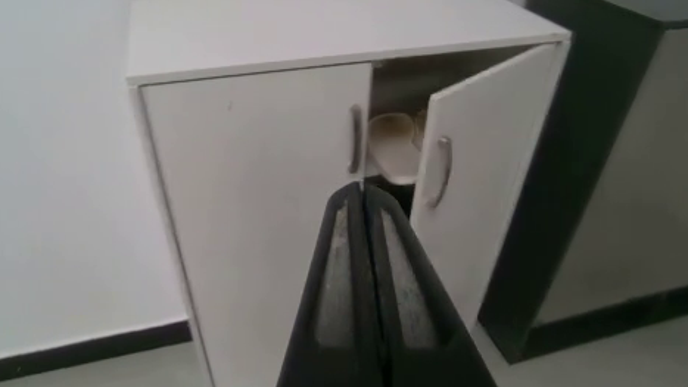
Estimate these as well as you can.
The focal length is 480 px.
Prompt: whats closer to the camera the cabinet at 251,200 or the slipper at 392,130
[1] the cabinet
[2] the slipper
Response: 1

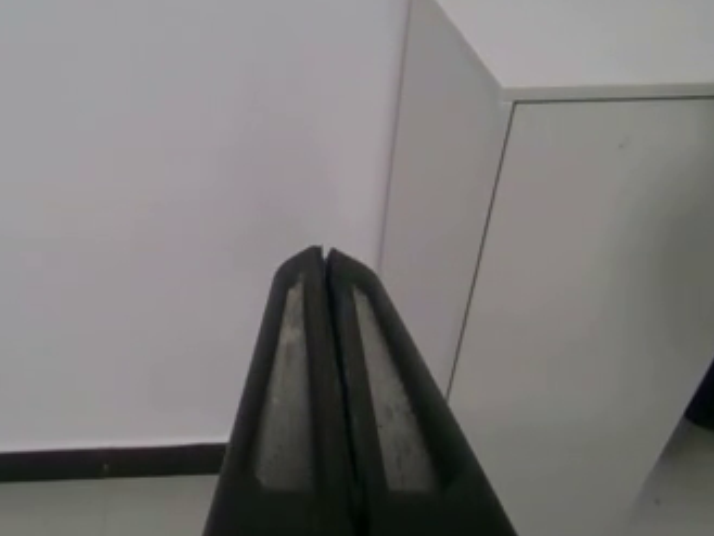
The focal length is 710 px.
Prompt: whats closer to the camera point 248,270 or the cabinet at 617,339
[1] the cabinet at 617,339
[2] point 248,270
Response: 1

